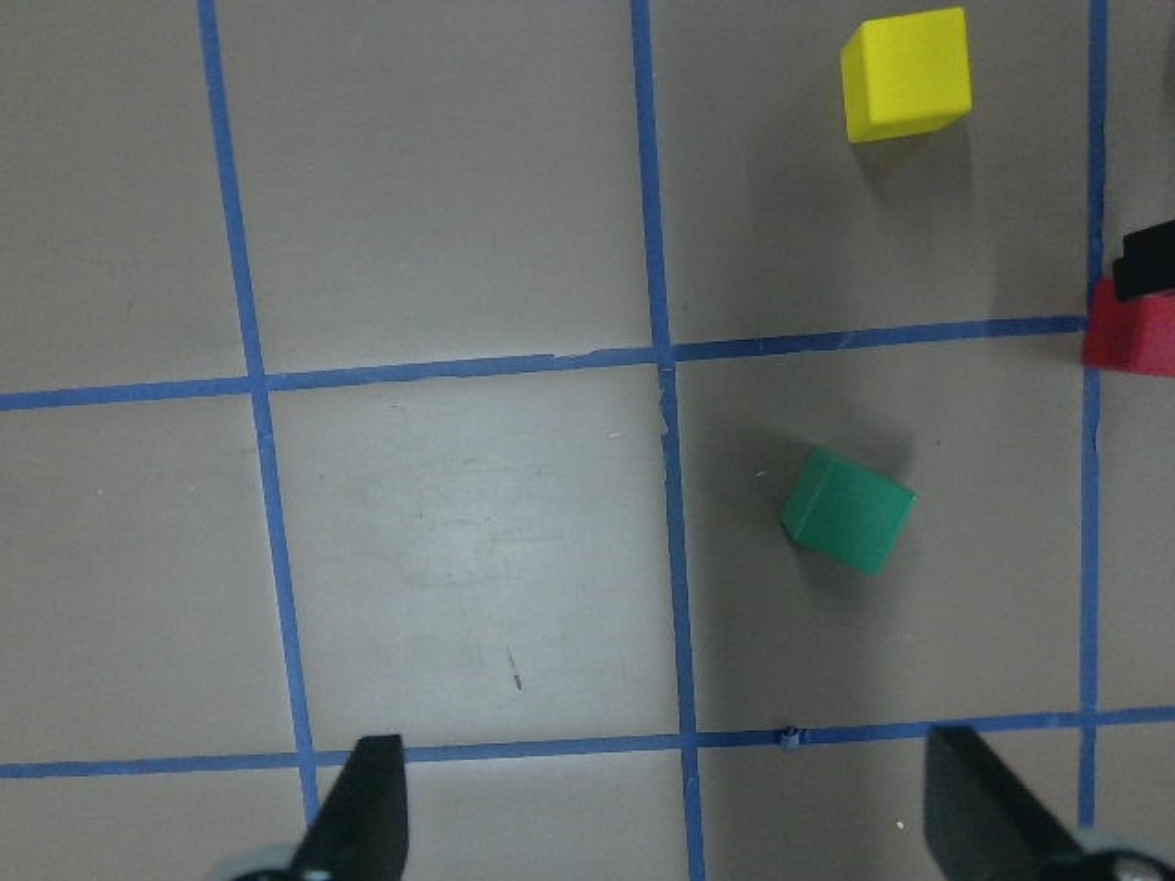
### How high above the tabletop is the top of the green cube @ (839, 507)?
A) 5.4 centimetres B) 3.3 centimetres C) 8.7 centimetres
A)

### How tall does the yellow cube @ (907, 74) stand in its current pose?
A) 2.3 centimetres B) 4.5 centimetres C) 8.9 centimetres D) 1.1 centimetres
B)

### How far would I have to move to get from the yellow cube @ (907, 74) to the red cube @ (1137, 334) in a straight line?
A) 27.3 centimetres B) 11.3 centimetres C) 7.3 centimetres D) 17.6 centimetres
D)

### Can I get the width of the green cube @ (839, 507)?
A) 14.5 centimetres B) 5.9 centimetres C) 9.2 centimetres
B)

